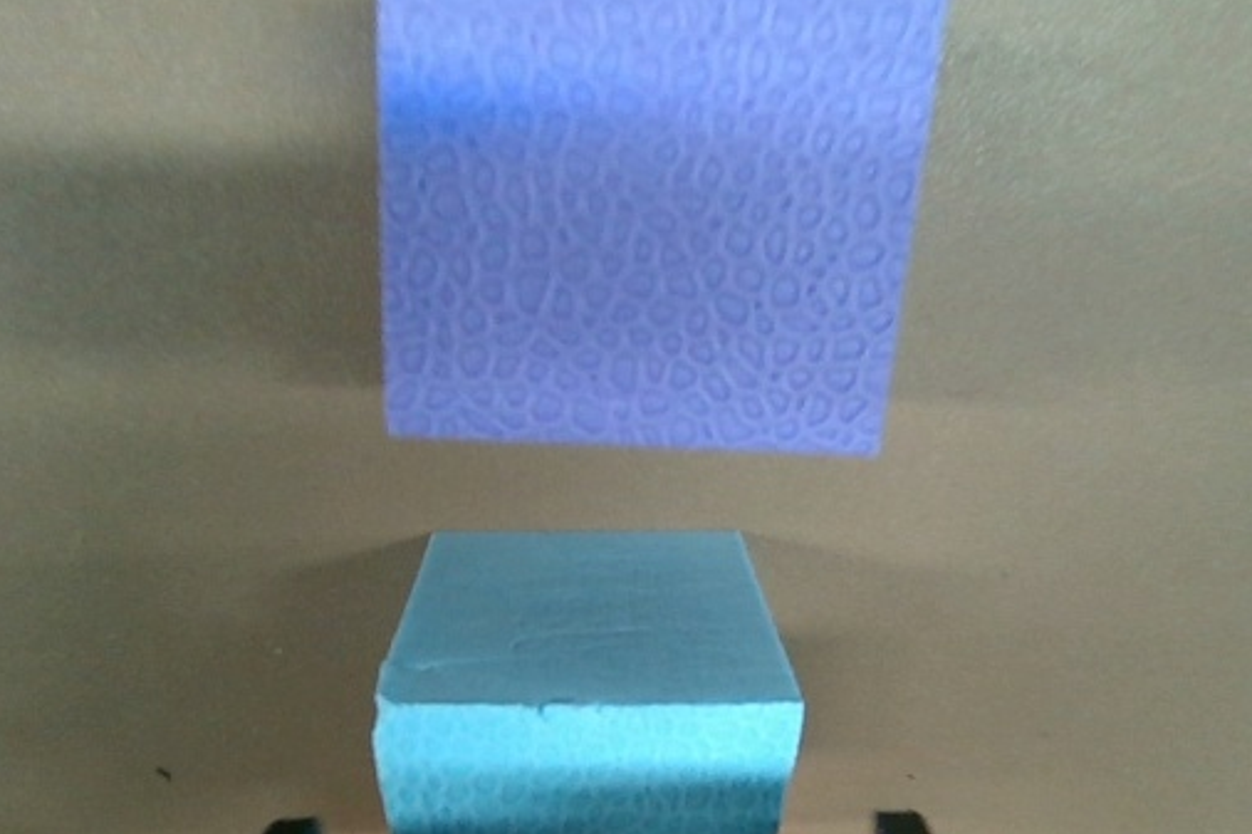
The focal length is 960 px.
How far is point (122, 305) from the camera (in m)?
0.161
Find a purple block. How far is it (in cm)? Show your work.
Location: (654, 105)
Opposite edges: (381, 160), (918, 181)
Apparent size = sqrt((918 - 381)**2 + (181 - 160)**2) = 537 px
Actual size ~ 5.6 cm
Distance = focal length * actual size / apparent size = 960 * 5.6 / 537 = 10.0 cm
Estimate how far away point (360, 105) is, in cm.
15.3
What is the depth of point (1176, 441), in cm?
18.4
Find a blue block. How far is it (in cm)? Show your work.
Location: (590, 731)
Opposite edges: (379, 784), (785, 784)
Apparent size = 785 - 379 = 406 px
Actual size ~ 5.2 cm
Distance = focal length * actual size / apparent size = 960 * 5.2 / 406 = 12.3 cm
